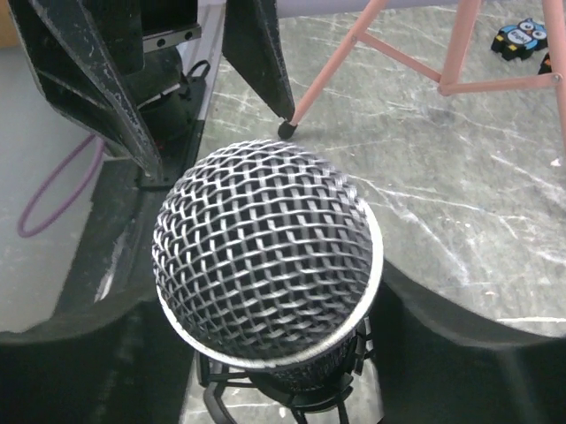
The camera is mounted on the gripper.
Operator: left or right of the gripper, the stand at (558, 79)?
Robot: Right
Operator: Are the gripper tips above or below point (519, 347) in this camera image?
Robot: Above
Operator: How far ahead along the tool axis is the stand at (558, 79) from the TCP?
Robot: 8.6 in
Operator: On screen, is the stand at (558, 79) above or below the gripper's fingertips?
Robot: Above
